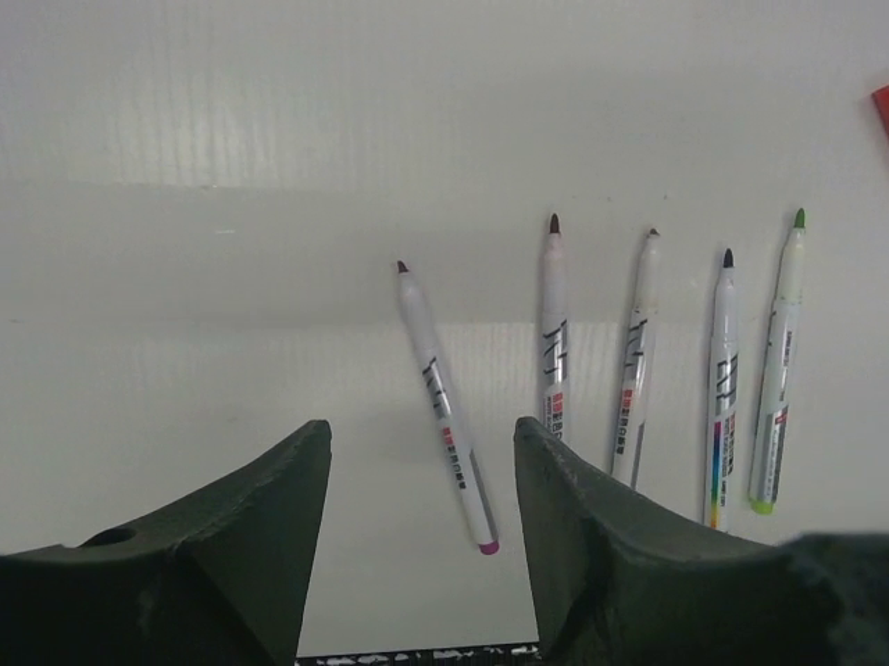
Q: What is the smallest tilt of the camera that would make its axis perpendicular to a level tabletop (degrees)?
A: ~19 degrees
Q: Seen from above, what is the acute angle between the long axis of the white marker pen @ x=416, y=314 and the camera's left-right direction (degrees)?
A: ~75 degrees
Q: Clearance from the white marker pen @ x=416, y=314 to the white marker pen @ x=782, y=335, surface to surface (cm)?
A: ~11.5 centimetres
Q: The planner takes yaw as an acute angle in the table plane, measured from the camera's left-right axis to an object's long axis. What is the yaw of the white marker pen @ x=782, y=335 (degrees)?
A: ~86 degrees
